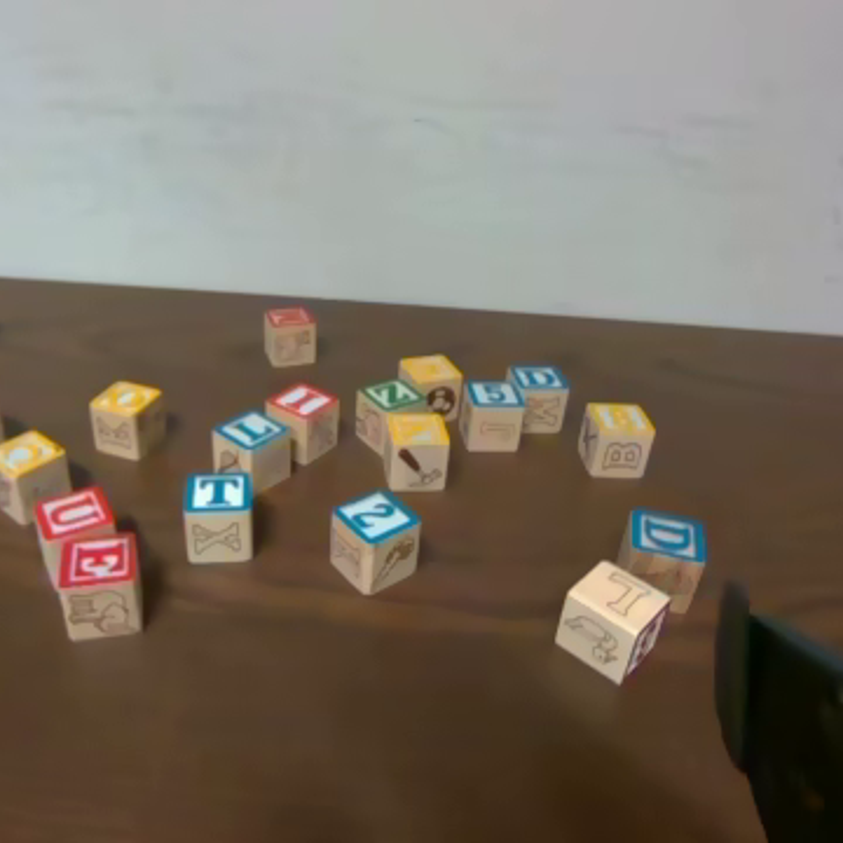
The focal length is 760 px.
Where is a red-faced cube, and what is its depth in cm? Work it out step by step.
Pixel: (303, 408)
Edges: (291, 386), (327, 449)
Size in pixels = √((327 - 291)² + (449 - 386)²) = 73 px
Real size ≈ 4.1 cm
Distance = focal length × real size / size in pixels = 760 × 4.1 / 73 = 42.7 cm
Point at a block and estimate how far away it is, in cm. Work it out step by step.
Pixel: (375, 525)
Edges: (331, 561), (417, 523)
Size in pixels = √((417 - 331)² + (561 - 523)²) = 94 px
Real size ≈ 4.4 cm
Distance = focal length × real size / size in pixels = 760 × 4.4 / 94 = 35.6 cm
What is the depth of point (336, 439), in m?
0.434
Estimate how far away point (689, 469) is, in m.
0.432
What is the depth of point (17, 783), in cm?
26.0
